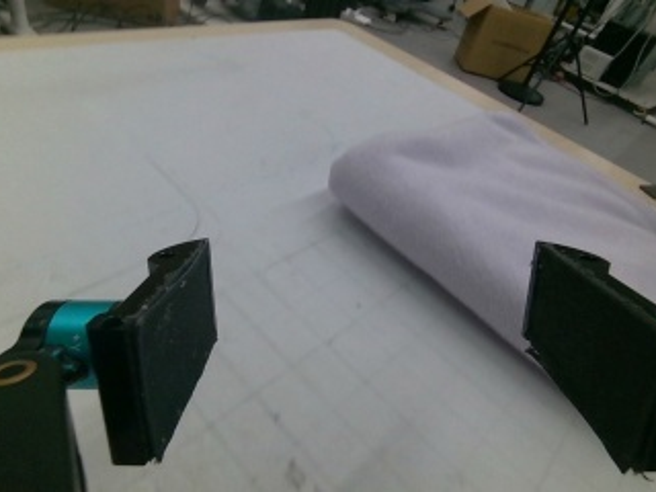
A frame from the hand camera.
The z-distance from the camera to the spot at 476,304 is 21.0 cm.
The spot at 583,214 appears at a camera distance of 26.4 cm.
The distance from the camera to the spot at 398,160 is 24.1 cm.
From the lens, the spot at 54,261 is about 19.1 cm away.
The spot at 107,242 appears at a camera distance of 20.5 cm.
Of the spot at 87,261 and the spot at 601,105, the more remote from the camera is the spot at 601,105.
